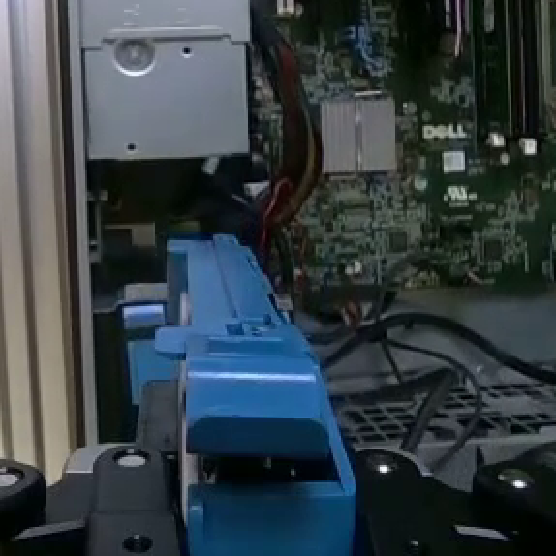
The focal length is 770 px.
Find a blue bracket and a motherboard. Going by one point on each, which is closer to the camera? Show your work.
Blue bracket: at (268, 543), depth ≈ 10.2 cm
Motherboard: at (555, 132), depth ≈ 45.8 cm
Depths: 10.2 < 45.8
Closer: blue bracket
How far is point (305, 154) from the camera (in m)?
0.383
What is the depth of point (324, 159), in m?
0.443
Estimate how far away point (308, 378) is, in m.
0.113
